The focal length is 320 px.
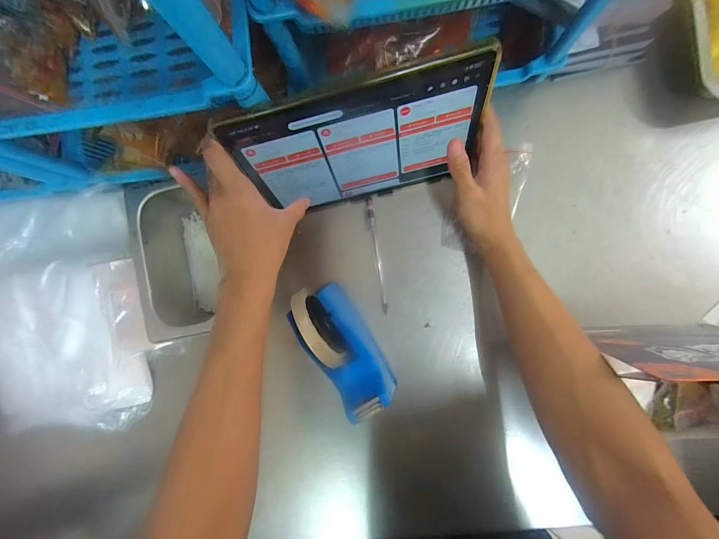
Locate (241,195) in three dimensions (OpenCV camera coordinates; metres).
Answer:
(-0.109, -0.068, 0.292)

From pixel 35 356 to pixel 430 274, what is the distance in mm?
561

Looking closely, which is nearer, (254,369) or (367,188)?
(254,369)

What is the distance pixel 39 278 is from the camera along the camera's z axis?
0.43 metres

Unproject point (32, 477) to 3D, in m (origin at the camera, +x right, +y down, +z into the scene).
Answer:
(-0.547, 0.348, 0.531)

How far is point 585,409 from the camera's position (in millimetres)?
269

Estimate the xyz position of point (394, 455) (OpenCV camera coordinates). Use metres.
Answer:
(0.046, 0.246, 0.419)

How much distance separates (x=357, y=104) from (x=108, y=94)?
249mm

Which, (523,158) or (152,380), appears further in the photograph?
(152,380)

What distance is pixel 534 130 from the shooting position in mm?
412

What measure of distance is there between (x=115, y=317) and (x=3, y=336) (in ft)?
0.58

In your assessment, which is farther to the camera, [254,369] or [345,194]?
[345,194]

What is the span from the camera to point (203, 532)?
232 mm

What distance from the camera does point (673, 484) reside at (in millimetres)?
230

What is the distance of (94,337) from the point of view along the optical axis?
0.43 metres

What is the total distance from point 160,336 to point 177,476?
0.17m

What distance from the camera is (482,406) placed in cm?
39.7

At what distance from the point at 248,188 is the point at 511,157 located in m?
0.32

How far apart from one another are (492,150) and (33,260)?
623 millimetres

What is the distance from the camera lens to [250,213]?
0.968 ft

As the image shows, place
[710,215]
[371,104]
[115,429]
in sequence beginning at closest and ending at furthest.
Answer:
[371,104] → [710,215] → [115,429]

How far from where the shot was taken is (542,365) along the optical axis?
0.985 feet

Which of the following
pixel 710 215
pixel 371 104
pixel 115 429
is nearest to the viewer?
pixel 371 104
